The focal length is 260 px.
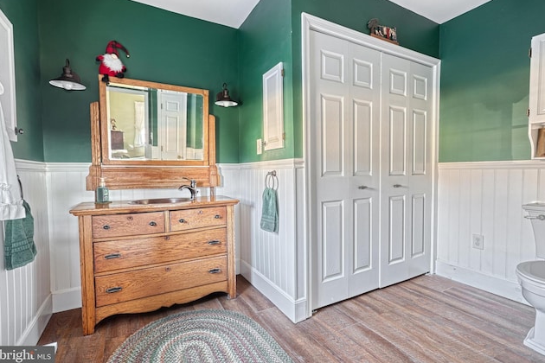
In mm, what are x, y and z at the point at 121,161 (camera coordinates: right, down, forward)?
(-1224, -166, 2142)

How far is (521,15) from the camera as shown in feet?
6.82

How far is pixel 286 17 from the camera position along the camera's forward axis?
5.99 feet

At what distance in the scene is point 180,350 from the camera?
1.56m

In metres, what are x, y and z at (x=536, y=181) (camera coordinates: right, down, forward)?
(2.01, 0.00, 2.02)

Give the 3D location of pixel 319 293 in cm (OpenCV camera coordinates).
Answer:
(36, 85, 201)

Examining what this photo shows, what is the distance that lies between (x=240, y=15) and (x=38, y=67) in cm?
162

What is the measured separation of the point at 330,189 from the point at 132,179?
1.61 meters

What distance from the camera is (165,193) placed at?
7.69ft

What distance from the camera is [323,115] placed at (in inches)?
77.4

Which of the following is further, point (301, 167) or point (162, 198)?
point (162, 198)

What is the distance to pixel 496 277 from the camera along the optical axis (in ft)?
7.39

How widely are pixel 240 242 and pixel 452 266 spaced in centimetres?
210

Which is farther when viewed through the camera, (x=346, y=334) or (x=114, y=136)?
(x=114, y=136)

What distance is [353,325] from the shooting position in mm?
1835

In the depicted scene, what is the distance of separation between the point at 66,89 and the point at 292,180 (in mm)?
1812

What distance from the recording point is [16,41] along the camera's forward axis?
5.04 ft

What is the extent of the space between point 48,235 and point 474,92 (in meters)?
3.70

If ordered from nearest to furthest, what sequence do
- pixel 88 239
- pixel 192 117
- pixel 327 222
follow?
1. pixel 88 239
2. pixel 327 222
3. pixel 192 117

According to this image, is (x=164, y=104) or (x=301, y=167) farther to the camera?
(x=164, y=104)

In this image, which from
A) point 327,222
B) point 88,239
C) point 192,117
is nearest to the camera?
point 88,239

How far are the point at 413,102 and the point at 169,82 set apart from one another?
2.24 m

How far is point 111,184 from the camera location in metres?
2.11
